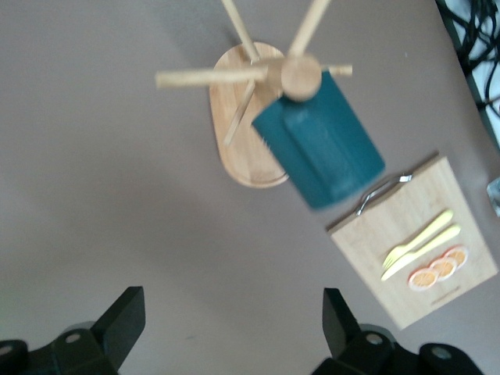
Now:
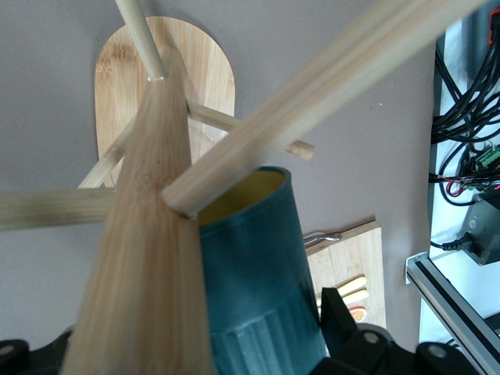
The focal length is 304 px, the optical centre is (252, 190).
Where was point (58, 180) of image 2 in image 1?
[195, 172]
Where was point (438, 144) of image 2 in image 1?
[473, 74]
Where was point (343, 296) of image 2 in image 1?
[434, 236]
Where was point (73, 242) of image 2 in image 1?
[209, 220]
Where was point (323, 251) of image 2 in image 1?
[400, 191]
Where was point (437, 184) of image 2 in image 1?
[488, 109]
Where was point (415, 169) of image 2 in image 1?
[458, 99]
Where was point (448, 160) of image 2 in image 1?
[488, 82]
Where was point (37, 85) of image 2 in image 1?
[178, 110]
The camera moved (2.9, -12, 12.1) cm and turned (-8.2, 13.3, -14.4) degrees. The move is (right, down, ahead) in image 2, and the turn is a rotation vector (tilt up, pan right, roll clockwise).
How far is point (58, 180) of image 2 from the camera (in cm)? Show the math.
In image 1: (195, 172)
Lens distortion: small
Corrected for the turn = (195, 172) rotated by (8.2, -13.3, 14.4) degrees = (128, 100)
Shift in y = 100 - 180 = -80 px
Pixels from centre = 100 - 190 = -90 px
Depth = (focal length · move down - pixels from centre · move ahead) / shift = (304 · (-12) - (-90) · 12.1) / (-80) = (-3648 - (-1089)) / (-80) = -2559 / (-80) = 32.0 cm
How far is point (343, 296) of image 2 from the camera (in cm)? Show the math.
In image 1: (434, 236)
Lens distortion: small
Corrected for the turn = (434, 236) rotated by (8.2, -13.3, 14.4) degrees = (337, 221)
Shift in y = 221 - 296 = -75 px
Pixels from centre = 221 - 190 = 31 px
Depth = (focal length · move down - pixels from centre · move ahead) / shift = (304 · (-12) - 31 · 12.1) / (-75) = (-3648 - 375.1) / (-75) = -4023.1 / (-75) = 53.6 cm
